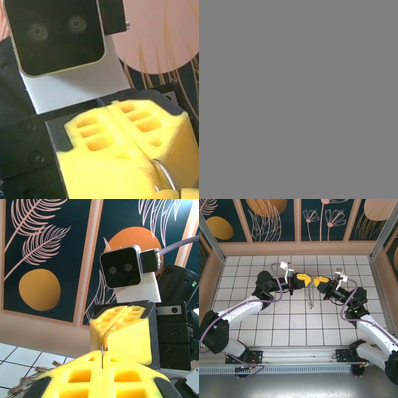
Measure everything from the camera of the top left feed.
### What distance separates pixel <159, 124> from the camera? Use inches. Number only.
5.4

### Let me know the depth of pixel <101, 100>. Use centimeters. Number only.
17.7

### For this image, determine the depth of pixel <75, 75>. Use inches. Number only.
7.3

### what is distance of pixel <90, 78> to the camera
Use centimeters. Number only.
18.6

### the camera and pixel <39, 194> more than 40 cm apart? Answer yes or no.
no

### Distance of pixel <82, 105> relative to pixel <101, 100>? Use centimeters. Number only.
1.2

